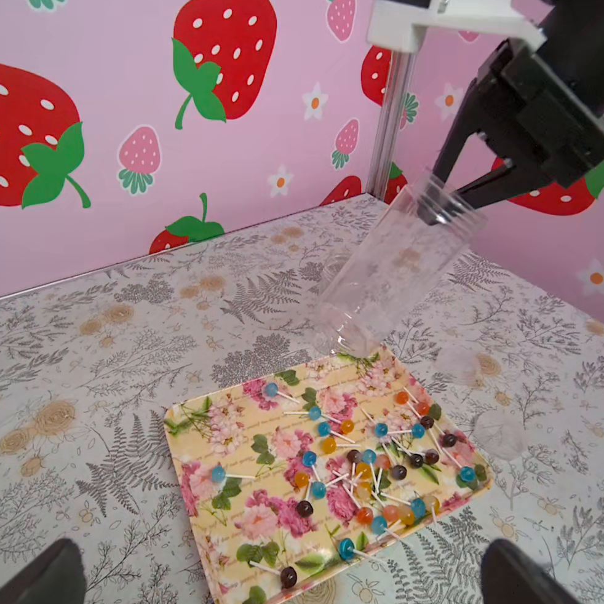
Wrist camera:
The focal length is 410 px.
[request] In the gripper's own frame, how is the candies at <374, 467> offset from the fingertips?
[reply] right: 8.8 centimeters, down: 22.0 centimeters, forward: 24.2 centimeters
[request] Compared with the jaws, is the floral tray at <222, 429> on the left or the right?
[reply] left
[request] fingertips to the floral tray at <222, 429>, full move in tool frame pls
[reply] left: 6.8 centimeters, down: 20.6 centimeters, forward: 27.9 centimeters
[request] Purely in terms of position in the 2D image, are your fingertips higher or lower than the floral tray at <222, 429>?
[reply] lower
